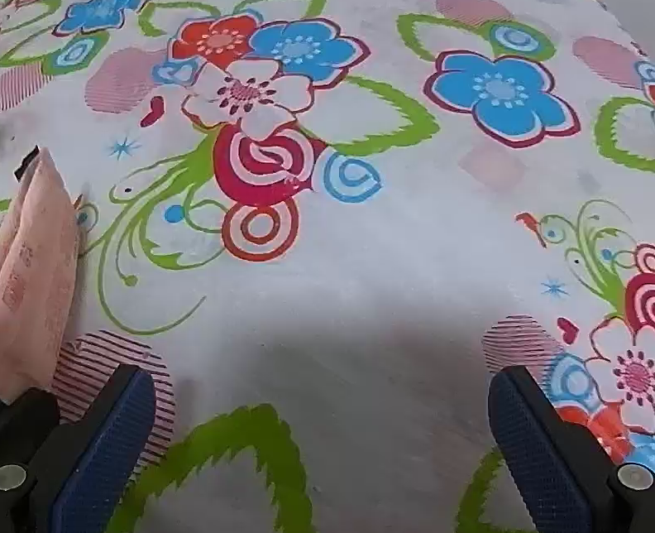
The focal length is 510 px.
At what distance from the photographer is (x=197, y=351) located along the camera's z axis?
0.157 meters

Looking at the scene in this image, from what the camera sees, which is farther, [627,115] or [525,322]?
[627,115]

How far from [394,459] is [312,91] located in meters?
0.175

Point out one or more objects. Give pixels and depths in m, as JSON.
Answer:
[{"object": "pink packet", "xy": [29, 284], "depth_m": 0.136}]

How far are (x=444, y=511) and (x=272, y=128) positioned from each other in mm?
170

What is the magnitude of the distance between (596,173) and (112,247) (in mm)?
206

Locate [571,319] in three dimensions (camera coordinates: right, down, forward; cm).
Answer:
(8.3, 1.9, 16.0)

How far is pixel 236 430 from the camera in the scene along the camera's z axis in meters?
0.141

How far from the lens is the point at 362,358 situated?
0.155m

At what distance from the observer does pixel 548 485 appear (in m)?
0.083

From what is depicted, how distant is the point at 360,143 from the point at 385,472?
0.446ft

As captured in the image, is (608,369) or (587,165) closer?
(608,369)

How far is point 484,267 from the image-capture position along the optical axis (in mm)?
173

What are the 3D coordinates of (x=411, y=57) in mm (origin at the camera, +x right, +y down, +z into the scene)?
(46, -112, 257)

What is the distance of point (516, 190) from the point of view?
19.5cm

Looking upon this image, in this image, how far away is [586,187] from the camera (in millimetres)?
197

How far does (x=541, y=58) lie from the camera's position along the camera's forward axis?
0.854 ft

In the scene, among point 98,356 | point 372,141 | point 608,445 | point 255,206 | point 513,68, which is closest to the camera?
point 608,445
